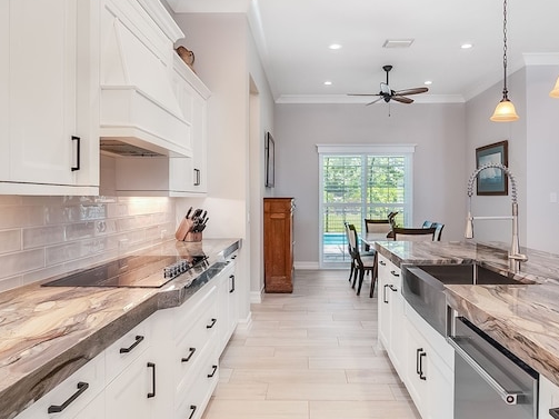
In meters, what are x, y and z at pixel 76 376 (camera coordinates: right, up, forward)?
(-0.53, -0.43, 1.02)

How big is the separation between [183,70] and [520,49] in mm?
4127

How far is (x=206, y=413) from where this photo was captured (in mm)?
2281

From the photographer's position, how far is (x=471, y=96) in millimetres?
6232

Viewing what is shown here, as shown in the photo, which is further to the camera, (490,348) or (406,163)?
(406,163)

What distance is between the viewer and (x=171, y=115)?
2.17m

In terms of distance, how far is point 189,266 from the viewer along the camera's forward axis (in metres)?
2.08

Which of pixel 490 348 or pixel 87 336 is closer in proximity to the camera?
pixel 87 336

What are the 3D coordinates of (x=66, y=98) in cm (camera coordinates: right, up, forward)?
(-79, 42, 144)

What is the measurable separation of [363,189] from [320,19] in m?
3.57

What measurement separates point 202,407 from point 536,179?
4773mm

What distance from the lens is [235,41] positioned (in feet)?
11.5

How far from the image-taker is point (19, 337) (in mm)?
1031

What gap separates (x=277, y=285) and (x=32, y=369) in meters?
4.27

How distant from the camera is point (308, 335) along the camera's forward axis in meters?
3.50

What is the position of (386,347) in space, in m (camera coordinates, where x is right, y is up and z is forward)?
(0.82, -1.05, 2.84)

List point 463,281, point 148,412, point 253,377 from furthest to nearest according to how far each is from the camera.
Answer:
point 253,377, point 463,281, point 148,412

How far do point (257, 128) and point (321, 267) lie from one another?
320 centimetres

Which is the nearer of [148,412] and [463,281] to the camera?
[148,412]

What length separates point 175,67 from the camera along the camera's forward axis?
102 inches

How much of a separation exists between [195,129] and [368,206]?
430 cm

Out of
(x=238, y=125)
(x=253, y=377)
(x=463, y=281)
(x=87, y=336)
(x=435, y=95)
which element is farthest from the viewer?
(x=435, y=95)

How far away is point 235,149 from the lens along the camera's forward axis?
3.50 m
